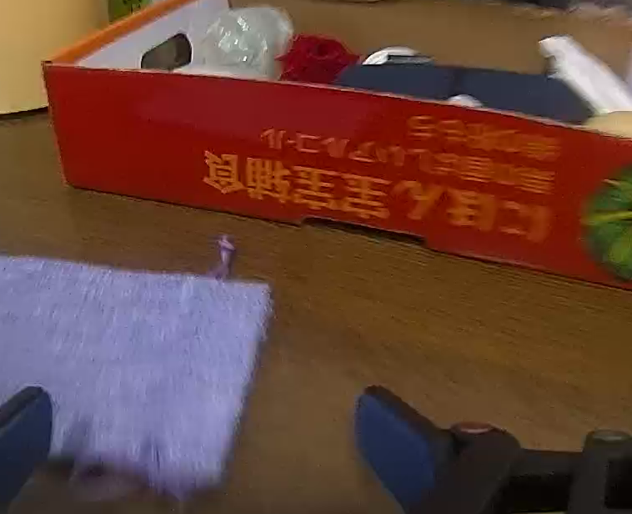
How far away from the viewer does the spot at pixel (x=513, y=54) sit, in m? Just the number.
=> 0.402
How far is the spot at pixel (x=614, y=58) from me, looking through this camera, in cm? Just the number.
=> 38.4
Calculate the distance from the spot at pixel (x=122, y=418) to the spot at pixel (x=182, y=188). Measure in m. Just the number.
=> 0.132
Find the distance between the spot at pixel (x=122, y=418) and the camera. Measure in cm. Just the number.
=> 18.0
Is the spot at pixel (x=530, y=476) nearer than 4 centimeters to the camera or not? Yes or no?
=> no
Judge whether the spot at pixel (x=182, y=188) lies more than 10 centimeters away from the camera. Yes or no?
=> yes
